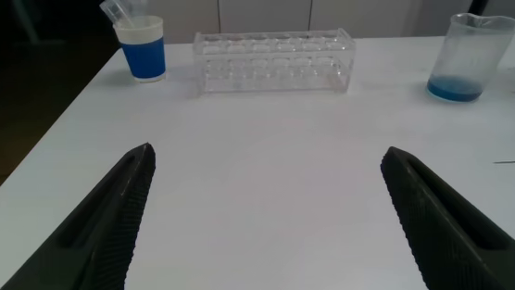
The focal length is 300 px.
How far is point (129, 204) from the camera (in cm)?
9.4
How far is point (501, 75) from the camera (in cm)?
49.8
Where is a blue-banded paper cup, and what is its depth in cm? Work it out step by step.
Pixel: (139, 37)
Edge pixels: (124, 52), (163, 46)
Size in the image = √((163 - 124)² + (52 - 46)²) = 39 px
True size ≈ 6.3 cm
Depth = focal length · true size / size in the image = 300 · 6.3 / 39 = 48.5 cm
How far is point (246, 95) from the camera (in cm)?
46.8
